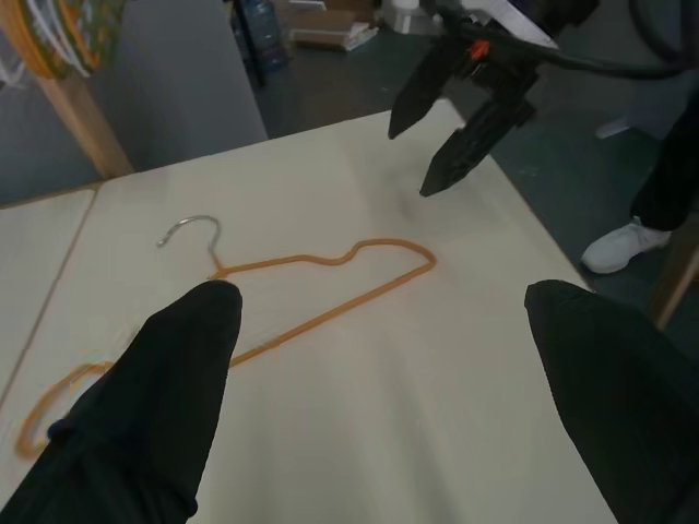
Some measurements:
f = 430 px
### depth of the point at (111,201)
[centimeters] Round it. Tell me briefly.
Roughly 44cm.

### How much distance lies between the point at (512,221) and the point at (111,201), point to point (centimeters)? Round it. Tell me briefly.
The distance is about 38cm.

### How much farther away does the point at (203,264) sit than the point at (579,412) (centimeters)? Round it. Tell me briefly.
Estimated 26cm.

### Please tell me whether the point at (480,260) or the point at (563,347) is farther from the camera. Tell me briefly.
My answer is the point at (480,260).

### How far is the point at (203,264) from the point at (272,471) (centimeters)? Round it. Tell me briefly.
Approximately 18cm.

